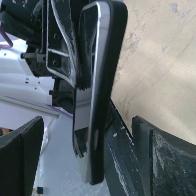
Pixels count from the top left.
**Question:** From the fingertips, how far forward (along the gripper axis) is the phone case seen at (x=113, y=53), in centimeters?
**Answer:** 1.2 cm

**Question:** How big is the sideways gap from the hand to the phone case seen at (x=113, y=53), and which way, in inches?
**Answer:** right by 0.7 in

